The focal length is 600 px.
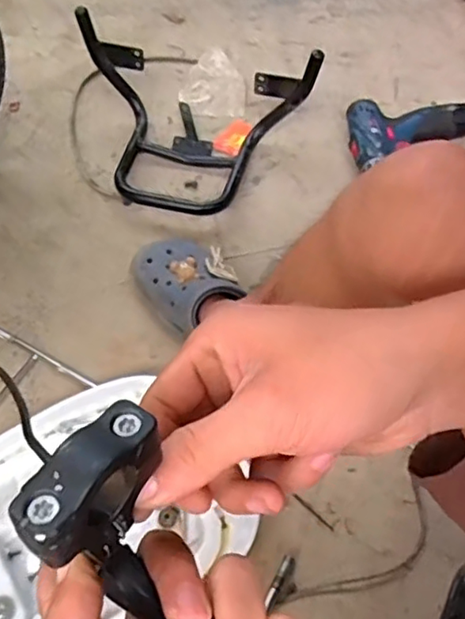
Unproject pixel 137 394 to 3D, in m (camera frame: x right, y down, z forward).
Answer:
(-0.110, 0.097, 0.692)

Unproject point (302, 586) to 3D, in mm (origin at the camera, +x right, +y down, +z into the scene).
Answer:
(73, 290, 624)

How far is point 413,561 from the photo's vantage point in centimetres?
64.0

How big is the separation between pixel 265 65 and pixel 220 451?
91.2cm

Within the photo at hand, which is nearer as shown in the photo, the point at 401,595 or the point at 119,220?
the point at 401,595

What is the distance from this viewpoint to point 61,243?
834 millimetres

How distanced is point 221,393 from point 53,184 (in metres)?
0.717

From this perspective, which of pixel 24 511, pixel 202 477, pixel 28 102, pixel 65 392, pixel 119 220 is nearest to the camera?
pixel 24 511

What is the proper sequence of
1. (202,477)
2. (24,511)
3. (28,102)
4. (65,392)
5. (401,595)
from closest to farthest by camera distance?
(24,511), (202,477), (401,595), (65,392), (28,102)

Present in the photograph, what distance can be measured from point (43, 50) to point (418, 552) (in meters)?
0.940

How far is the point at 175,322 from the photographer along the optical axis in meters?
0.734

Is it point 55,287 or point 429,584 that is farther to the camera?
point 55,287

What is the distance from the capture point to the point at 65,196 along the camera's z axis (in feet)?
2.847

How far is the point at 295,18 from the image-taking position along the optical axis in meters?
1.043

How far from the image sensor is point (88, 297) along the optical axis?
31.32 inches

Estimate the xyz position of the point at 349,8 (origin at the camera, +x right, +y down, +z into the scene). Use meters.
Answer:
(0.202, -0.521, 1.066)

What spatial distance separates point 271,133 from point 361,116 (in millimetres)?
134

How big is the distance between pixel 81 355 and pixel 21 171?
12.47 inches

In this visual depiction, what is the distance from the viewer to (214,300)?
2.295ft

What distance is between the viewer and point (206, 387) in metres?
0.239

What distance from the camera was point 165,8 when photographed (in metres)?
1.066

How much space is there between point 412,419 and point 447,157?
0.532 feet
